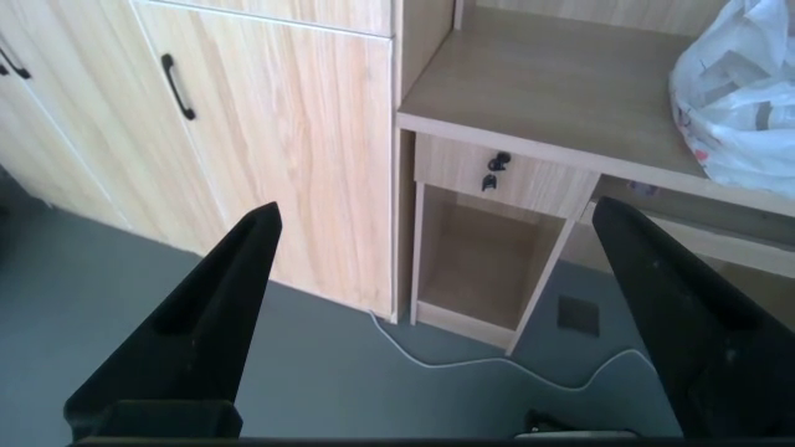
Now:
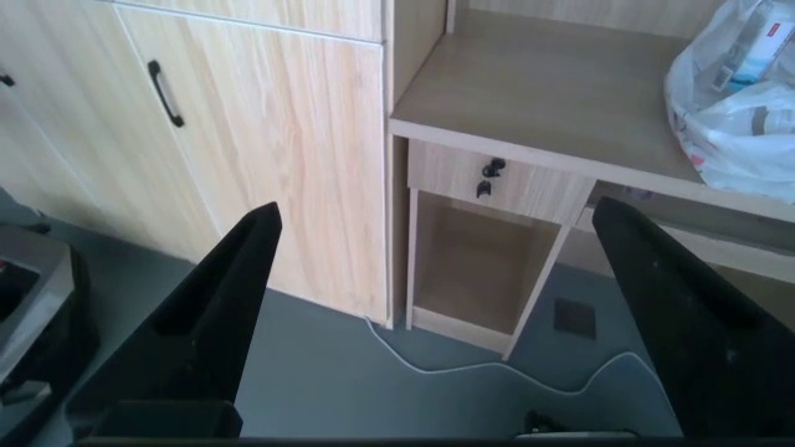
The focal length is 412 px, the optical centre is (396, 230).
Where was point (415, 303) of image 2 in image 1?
[420, 298]
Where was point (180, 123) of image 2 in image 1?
[192, 116]
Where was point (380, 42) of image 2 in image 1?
[390, 37]
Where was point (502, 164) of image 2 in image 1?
[508, 158]
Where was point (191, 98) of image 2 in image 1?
[203, 92]
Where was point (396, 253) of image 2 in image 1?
[402, 247]
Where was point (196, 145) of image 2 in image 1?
[207, 139]
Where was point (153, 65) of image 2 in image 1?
[166, 58]
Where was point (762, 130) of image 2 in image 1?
[765, 126]
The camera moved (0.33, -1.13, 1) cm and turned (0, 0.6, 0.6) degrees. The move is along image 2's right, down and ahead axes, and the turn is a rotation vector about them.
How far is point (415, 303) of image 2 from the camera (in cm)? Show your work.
Same point in image 1: (420, 298)
Lens distortion: small
With the camera's turn undone = (420, 298) rotated by (0, -0.6, -0.6) degrees = (416, 298)
Parallax in y = 298 − 303 = -5 px, too small to triangulate
Depth ≈ 95.8 cm
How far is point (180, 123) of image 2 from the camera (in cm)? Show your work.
Same point in image 1: (192, 116)
Lens distortion: small
With the camera's turn undone = (192, 116) rotated by (0, -0.6, -0.6) degrees = (185, 118)
Parallax in x = 185 − 180 = 5 px, too small to triangulate
Depth ≈ 69.9 cm
